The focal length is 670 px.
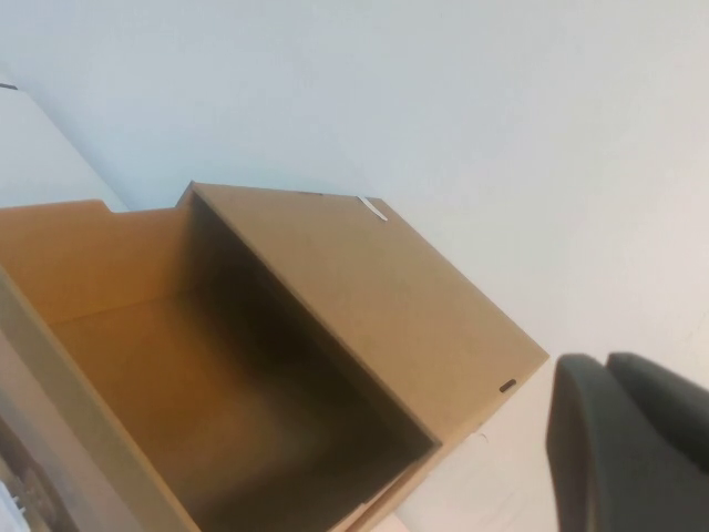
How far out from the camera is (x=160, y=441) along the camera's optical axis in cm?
49.0

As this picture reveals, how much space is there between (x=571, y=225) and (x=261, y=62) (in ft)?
1.327

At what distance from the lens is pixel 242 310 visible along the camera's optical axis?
2.088 ft

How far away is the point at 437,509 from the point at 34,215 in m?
0.599

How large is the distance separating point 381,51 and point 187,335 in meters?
0.381

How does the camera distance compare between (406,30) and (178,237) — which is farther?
(406,30)

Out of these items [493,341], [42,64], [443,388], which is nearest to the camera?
[443,388]

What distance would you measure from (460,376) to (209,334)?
0.219 meters

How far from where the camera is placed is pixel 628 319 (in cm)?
68.9

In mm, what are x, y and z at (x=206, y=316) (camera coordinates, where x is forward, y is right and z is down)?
(602, -125, 39)

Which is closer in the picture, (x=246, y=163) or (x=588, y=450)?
(x=588, y=450)

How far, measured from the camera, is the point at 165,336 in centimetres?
55.7

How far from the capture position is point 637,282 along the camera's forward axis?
2.231ft

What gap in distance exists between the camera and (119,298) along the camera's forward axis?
531 mm

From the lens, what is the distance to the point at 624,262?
0.682 metres

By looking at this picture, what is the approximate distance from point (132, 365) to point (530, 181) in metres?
0.437

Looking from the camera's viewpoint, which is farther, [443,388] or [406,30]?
[406,30]

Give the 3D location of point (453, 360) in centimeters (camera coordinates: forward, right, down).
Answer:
(57.2, 9.2, 7.5)

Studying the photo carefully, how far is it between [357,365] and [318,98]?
40.6cm

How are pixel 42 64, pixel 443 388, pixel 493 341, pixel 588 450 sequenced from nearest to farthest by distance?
pixel 588 450, pixel 443 388, pixel 493 341, pixel 42 64

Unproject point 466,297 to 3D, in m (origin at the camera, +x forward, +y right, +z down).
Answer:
(0.729, 0.132, 0.026)

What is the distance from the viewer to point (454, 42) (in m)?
0.700

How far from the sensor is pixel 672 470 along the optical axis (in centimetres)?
7.6
